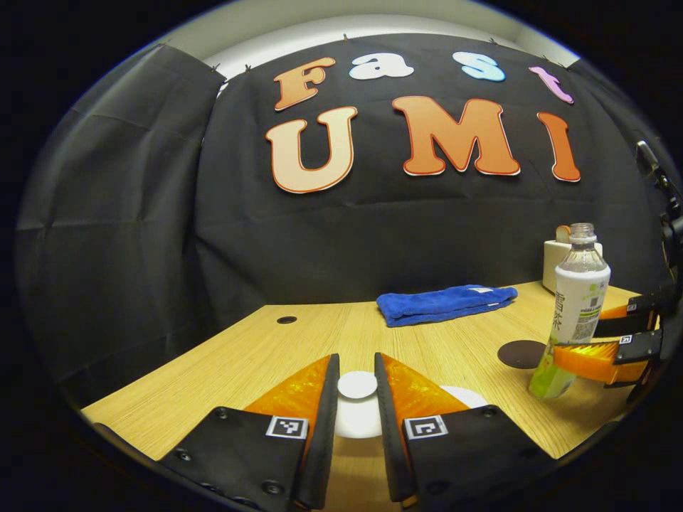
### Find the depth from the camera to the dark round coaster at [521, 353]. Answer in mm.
261 millimetres from the camera.

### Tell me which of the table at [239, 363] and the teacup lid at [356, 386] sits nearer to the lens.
I'd say the teacup lid.

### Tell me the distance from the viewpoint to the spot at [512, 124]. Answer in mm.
The camera is 455 millimetres from the spot at [512, 124].

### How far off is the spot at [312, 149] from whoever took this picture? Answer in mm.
700 millimetres.

